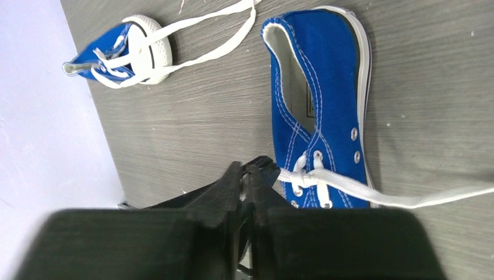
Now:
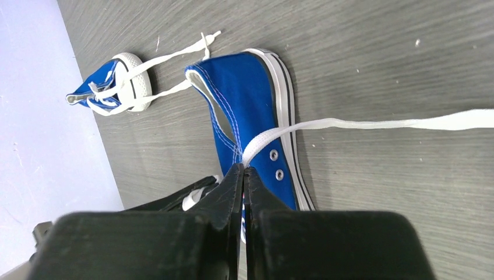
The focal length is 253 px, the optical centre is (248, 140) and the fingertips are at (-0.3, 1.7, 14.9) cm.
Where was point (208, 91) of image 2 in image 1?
[291, 53]
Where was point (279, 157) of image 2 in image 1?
[357, 137]
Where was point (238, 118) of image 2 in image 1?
[323, 88]
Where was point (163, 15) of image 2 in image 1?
out of view
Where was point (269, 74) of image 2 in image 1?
[355, 37]
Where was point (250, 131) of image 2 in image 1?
[334, 105]
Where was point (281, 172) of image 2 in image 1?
[358, 154]
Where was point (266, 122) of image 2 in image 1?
[349, 95]
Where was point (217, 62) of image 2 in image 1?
[301, 17]
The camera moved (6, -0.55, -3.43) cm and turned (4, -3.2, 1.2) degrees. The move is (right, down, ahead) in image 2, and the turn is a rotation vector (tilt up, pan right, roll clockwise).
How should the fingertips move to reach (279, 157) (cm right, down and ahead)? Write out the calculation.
Match in image 1: (357, 137)
Lens distortion: small
Without the rotation = (357, 137) rotated by (-4, 3.2, -1.2) degrees = (374, 152)
Parallax in x = 374 - 279 = 95 px
Pixels from centre = 374 - 248 = 126 px
Depth = (focal length · move right - pixels from centre · move ahead) / parallax = (253 · 6 - 126 · (-3.43)) / 95 = (1518 - (-432.18)) / 95 = 1950.18 / 95 = 20.5 cm
Right of the camera = (x - centre x) · depth / focal length = (279 - 248) · 20.5 / 253 = 2.5 cm
Down from the camera = (y - centre y) · depth / focal length = (157 - 140) · 20.5 / 253 = 1.4 cm
From the fingertips = (right, down, depth) - fingertips = (2.5, 1.4, 20.5) - (-0.3, 1.7, 14.9) = (2.8, -0.3, 5.6) cm
Between the fingers? no
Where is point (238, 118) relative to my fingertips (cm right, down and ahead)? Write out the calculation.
Match in image 1: (323, 88)
Lens distortion: small
Without the rotation = (323, 88) rotated by (-4, 3.2, -1.2) degrees = (337, 104)
Parallax in x = 337 - 238 = 99 px
Pixels from centre = 337 - 248 = 89 px
Depth = (focal length · move right - pixels from centre · move ahead) / parallax = (253 · 6 - 89 · (-3.43)) / 99 = (1518 - (-305.27)) / 99 = 1823.27 / 99 = 18.4 cm
Right of the camera = (x - centre x) · depth / focal length = (238 - 248) · 18.4 / 253 = -0.7 cm
Down from the camera = (y - centre y) · depth / focal length = (118 - 140) · 18.4 / 253 = -1.6 cm
From the fingertips = (right, down, depth) - fingertips = (-0.7, -1.6, 18.4) - (-0.3, 1.7, 14.9) = (-0.4, -3.3, 3.5) cm
Between the fingers? no
